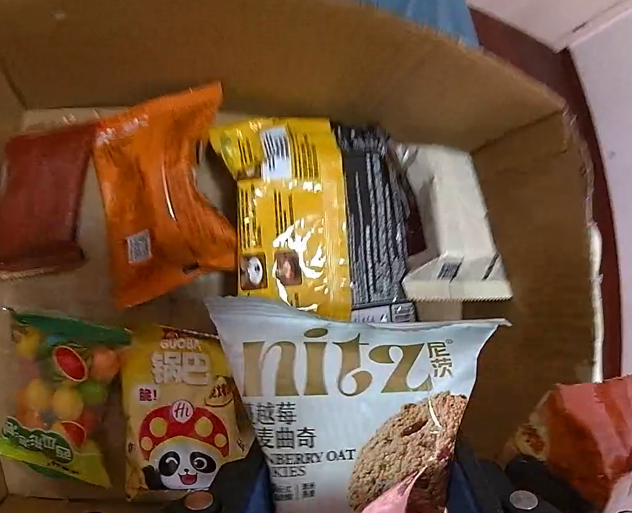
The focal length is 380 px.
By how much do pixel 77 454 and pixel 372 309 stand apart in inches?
6.86

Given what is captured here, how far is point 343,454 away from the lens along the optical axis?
84mm

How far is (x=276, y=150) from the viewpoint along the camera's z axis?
197 mm

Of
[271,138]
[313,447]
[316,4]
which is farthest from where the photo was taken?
[271,138]

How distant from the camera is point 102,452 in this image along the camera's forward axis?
156 millimetres

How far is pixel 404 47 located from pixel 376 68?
21 mm

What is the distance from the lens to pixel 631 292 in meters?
1.323

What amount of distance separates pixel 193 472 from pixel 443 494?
5.02 inches

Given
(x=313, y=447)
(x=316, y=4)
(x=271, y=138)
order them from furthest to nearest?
(x=271, y=138), (x=316, y=4), (x=313, y=447)

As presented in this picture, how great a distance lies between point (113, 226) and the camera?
0.599 feet

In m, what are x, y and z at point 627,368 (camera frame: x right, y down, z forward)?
(1.473, 0.462, 1.291)

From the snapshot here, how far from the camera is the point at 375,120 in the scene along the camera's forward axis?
0.747 feet

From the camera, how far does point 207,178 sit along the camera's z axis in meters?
0.200

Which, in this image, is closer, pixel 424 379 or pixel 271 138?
pixel 424 379

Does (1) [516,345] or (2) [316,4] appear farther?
(1) [516,345]

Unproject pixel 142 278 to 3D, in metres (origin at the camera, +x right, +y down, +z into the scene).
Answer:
(-0.090, 0.008, 0.182)

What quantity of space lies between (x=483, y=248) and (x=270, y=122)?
143 mm

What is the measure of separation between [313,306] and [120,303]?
0.103 metres

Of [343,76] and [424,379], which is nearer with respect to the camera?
[424,379]

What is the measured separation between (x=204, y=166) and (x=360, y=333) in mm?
147

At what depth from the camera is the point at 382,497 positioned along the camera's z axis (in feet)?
0.273

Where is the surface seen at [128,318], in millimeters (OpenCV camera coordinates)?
(-103, 29, 188)

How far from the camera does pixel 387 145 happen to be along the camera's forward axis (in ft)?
0.739
